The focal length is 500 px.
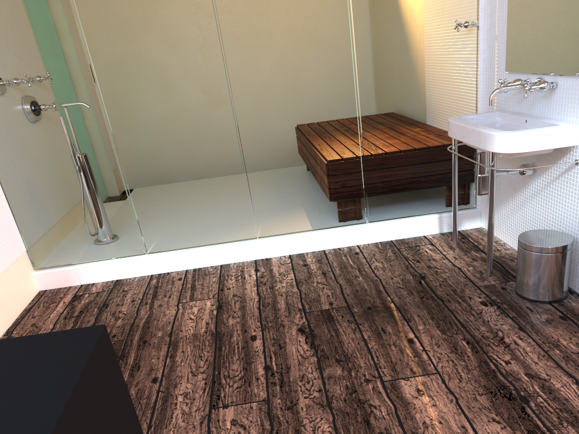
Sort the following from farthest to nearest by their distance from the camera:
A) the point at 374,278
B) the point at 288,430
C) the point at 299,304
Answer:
the point at 374,278
the point at 299,304
the point at 288,430

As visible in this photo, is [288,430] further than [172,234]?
No

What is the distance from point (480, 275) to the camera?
2544 mm

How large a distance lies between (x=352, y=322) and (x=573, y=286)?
1.03 meters

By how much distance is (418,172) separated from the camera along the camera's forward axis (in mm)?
2991

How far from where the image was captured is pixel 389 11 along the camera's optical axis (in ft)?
8.72

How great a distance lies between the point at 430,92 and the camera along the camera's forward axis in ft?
9.26

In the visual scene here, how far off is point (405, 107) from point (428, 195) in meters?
0.56

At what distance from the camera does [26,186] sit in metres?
2.80

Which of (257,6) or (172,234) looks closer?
(257,6)

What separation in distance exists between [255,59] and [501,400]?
2004 mm

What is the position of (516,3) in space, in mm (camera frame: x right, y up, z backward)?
(1068, 1099, -2358)

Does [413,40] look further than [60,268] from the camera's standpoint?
No

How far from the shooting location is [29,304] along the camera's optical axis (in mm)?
2868

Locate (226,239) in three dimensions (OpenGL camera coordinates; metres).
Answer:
(-0.38, -0.02, -3.04)

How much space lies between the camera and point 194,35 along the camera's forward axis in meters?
2.61

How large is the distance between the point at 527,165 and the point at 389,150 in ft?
2.53

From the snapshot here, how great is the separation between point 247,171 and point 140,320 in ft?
3.32

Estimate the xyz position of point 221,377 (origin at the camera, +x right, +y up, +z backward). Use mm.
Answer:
(-271, -564, -2007)

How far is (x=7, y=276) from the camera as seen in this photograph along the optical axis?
8.83 feet

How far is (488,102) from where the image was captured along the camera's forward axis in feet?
9.21

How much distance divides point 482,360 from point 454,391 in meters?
0.22

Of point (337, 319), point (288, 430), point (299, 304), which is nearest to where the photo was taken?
point (288, 430)
